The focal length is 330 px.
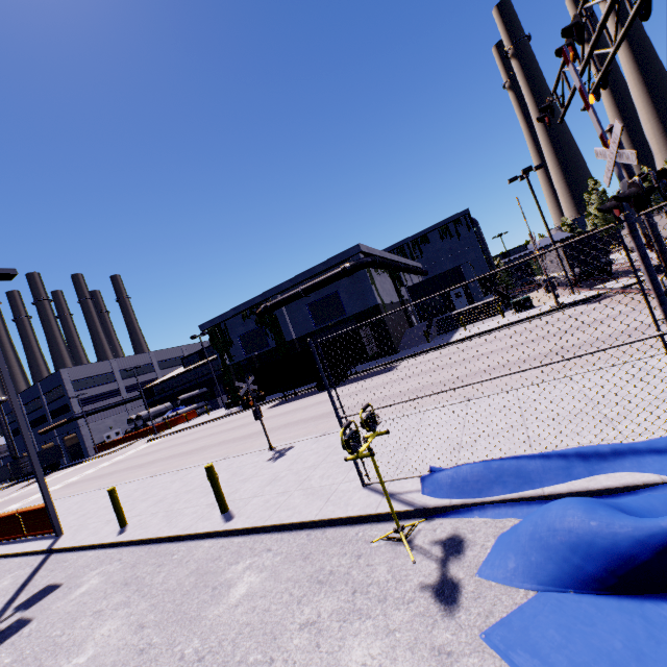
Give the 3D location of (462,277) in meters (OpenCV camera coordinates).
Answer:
(15.71, -6.81, 40.72)

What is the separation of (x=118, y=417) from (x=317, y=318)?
48013 mm

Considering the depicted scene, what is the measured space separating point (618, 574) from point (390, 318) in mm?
31755

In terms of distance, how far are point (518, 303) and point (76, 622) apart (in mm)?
28874

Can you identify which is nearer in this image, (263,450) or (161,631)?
(161,631)

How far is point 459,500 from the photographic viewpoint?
497 cm

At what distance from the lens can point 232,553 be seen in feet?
20.4

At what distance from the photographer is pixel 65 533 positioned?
11.6 meters

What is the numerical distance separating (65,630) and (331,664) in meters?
5.56

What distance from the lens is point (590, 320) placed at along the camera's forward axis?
49.9ft

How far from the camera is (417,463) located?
22.1ft

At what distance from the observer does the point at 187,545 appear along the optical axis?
7.31 metres

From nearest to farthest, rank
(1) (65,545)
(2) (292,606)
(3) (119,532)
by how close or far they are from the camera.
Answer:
(2) (292,606) < (3) (119,532) < (1) (65,545)

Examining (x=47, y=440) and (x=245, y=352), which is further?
(x=47, y=440)

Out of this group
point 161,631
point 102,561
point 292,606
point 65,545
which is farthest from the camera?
point 65,545

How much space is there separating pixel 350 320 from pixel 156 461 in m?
19.7

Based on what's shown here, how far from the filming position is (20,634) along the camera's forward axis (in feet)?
20.4

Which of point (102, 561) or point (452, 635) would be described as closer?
point (452, 635)

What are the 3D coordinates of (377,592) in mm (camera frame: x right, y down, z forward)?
(534, 3121, 4020)

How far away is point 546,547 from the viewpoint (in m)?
3.37

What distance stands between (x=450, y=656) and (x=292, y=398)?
2652 centimetres

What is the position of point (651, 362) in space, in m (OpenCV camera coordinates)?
(7.01, 0.63, 7.34)

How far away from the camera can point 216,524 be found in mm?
7457
